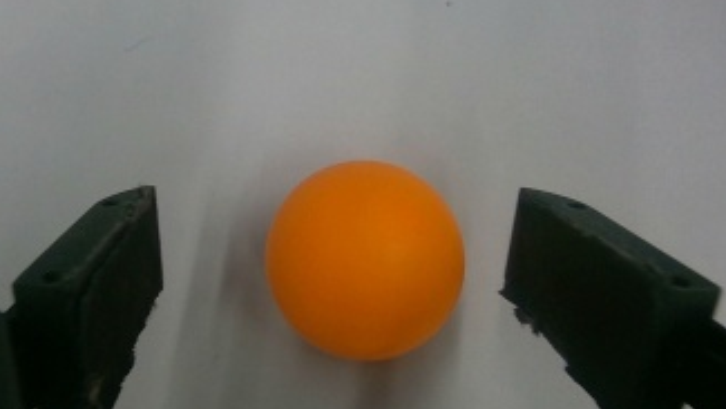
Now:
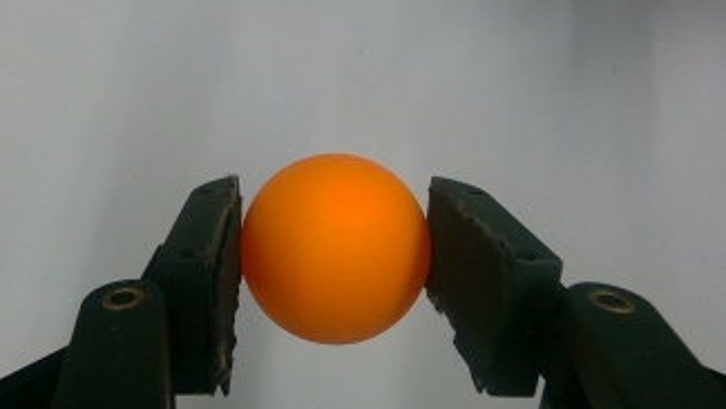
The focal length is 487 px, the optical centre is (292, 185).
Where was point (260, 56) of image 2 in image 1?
[244, 12]
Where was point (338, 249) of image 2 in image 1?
moved
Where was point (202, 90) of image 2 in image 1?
[123, 79]
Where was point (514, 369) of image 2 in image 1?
on the gripper
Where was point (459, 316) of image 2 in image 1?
on the gripper
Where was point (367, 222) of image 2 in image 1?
moved
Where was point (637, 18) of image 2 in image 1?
out of view
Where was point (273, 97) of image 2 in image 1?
[273, 99]
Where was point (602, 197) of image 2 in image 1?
out of view
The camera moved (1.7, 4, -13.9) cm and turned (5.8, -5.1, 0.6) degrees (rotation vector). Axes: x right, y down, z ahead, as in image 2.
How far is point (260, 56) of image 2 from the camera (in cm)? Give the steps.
Match in image 1: (244, 12)
Lens distortion: small
Corrected for the turn = (244, 12) rotated by (-5.8, 5.1, -0.6) degrees = (287, 67)
Parallax in x = 287 - 260 = 27 px
Pixels from centre = 287 - 292 = -5 px
Depth = (focal length × move right - pixels from centre × move ahead) / parallax = (487 × 1.7 - (-5) × (-13.9)) / 27 = (827.9 - 69.5) / 27 = 758.4 / 27 = 28.1 cm
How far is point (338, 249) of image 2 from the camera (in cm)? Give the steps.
Match in image 1: it moved, so can't triangulate
Estimated depth ≈ 7.9 cm
